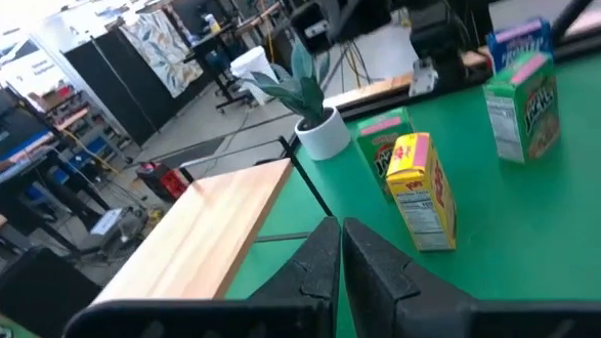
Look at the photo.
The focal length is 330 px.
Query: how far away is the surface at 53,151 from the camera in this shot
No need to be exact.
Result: 3.0 m
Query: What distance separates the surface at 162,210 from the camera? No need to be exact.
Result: 3.2 m
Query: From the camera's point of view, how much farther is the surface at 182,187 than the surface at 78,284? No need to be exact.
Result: 1.0 m
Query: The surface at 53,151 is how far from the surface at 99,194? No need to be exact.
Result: 0.8 m
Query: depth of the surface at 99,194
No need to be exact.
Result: 3.7 m
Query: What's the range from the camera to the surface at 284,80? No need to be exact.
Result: 0.7 m
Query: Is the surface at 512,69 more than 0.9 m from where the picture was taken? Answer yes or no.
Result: No
